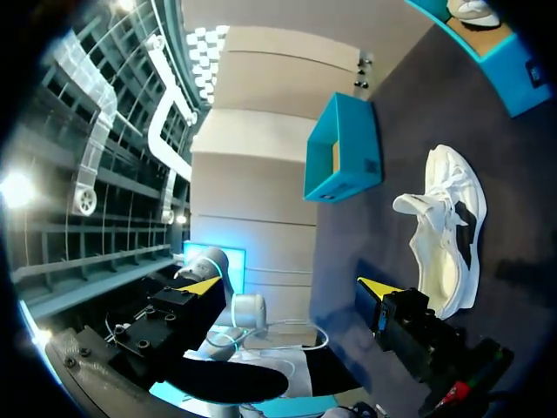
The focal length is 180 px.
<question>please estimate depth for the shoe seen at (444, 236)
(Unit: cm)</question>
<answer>roughly 17.0 centimeters</answer>
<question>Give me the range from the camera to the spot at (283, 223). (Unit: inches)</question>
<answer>roughly 81.1 inches</answer>
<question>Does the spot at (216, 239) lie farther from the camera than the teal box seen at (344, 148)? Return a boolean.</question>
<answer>true</answer>
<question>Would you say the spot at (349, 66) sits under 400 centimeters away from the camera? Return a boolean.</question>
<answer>true</answer>
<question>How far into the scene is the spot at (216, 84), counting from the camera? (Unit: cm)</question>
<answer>roughly 168.7 centimeters</answer>
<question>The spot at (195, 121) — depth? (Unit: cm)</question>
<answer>roughly 552.0 centimeters</answer>
